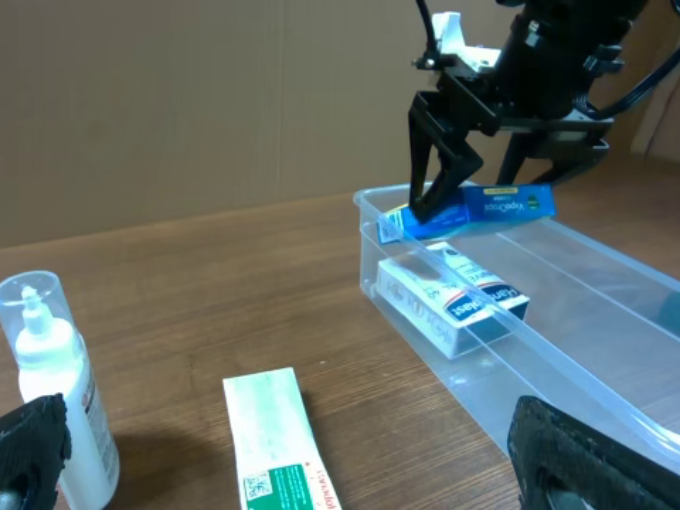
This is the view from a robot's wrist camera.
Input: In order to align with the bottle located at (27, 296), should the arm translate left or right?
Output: left
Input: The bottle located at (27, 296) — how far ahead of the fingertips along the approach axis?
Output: approximately 10.7 centimeters
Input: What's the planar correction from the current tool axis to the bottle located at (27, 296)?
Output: left: 12.0 centimeters; down: 3.6 centimeters
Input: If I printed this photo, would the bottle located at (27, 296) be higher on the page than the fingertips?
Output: yes
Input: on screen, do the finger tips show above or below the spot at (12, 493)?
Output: above
